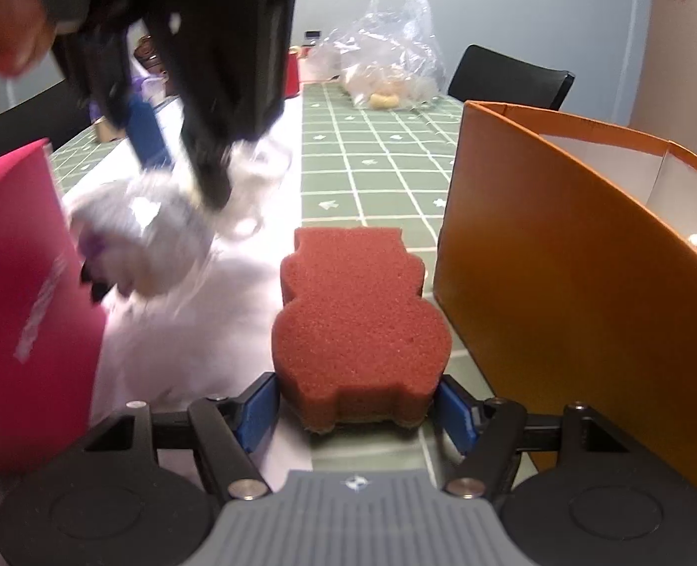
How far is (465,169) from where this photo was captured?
156mm

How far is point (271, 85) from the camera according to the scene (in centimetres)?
8.9

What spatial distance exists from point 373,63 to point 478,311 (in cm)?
52.1

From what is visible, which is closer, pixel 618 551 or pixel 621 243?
pixel 618 551

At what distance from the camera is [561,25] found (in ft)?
2.639

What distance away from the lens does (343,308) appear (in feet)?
0.459

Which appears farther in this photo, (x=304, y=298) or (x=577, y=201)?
(x=304, y=298)

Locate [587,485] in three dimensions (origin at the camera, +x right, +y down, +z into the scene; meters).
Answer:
(0.042, 0.036, 0.048)

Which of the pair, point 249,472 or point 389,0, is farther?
point 389,0

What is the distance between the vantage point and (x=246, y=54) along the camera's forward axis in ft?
0.258

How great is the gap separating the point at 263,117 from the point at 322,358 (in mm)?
80

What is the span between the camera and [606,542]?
0.035m

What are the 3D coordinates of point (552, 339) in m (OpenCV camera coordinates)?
(0.074, 0.020, 0.120)

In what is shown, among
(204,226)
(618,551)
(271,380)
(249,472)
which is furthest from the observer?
(204,226)

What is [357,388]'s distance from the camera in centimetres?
11.8

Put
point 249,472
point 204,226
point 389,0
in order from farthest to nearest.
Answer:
point 389,0 > point 204,226 > point 249,472

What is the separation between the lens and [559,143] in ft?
0.606

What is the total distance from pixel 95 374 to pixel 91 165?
0.388 m

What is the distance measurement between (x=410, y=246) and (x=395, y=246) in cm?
10.2

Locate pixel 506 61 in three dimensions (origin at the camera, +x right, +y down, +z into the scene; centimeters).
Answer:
(31.4, -45.0, 60.5)

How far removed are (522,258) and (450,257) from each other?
5.8 cm

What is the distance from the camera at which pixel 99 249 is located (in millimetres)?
128

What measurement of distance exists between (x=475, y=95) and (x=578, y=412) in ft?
2.533
